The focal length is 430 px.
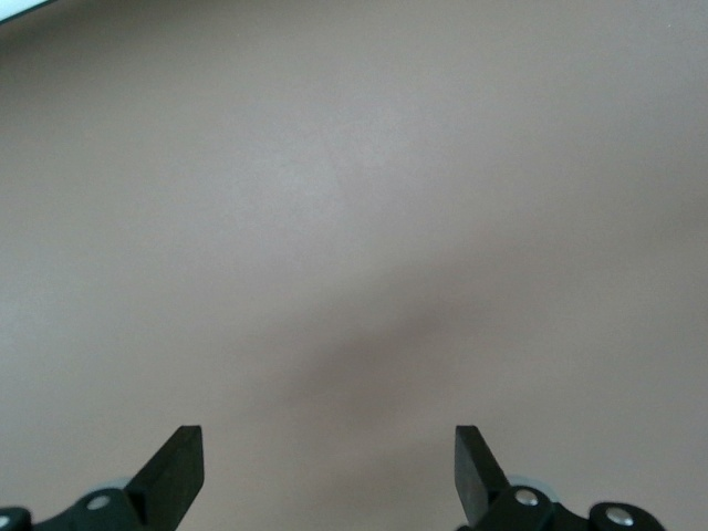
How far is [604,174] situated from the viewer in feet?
1.629

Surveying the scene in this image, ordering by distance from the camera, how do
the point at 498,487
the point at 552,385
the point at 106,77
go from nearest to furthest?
the point at 498,487
the point at 106,77
the point at 552,385

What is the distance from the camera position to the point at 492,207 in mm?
498

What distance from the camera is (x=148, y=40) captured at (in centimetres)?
46.8

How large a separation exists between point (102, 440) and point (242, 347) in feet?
0.693

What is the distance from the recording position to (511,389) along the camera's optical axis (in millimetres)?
524

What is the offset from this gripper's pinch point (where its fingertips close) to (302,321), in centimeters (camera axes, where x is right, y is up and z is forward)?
(-5.5, 0.2, 34.4)

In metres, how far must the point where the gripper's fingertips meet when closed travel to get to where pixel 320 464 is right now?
0.409

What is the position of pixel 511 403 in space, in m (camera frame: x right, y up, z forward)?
(0.190, -0.164, 0.526)

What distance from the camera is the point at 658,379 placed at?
527 millimetres

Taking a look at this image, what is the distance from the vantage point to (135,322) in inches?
19.86

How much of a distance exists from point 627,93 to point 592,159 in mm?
83

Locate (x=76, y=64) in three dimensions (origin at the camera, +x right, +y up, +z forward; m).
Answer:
(-0.310, 0.227, 0.469)

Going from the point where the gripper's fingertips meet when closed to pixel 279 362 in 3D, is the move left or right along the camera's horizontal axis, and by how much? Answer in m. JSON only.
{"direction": "left", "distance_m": 0.083}

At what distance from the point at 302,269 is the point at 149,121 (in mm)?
238

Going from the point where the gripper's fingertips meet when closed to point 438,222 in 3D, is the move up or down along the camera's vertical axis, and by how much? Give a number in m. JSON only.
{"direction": "up", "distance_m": 0.117}

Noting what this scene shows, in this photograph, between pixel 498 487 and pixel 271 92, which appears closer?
pixel 498 487

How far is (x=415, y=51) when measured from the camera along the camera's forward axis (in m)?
0.476

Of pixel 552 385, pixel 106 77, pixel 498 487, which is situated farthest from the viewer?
pixel 552 385

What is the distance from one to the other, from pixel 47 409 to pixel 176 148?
1.157 ft

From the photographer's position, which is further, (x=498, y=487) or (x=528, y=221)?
(x=528, y=221)

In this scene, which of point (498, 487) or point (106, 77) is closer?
point (498, 487)

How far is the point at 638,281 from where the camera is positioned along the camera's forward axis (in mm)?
512

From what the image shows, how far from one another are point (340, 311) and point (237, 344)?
12.9 cm

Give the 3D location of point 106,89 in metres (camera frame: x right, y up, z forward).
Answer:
(-0.279, 0.202, 0.473)

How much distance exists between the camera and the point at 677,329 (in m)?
0.520

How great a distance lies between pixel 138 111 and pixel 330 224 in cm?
24.8
